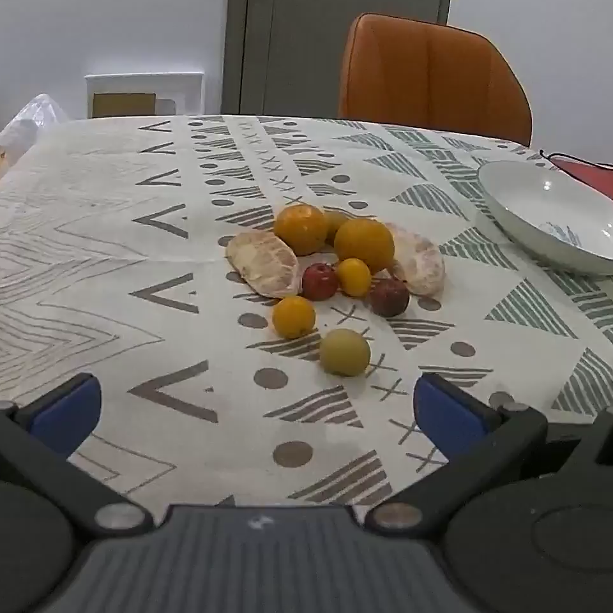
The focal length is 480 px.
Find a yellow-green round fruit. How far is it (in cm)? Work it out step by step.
Location: (345, 352)
Endpoints: (319, 352), (370, 352)
Span in pixels = 370 - 319 = 51 px
Real span ≈ 2.8 cm
Depth = focal length * real span / span in pixels = 480 * 2.8 / 51 = 26.4 cm
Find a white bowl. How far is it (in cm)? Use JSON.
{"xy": [543, 209], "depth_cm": 45.9}
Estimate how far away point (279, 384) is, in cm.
24.7
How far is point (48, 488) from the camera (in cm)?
6.3
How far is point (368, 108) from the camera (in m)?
0.826
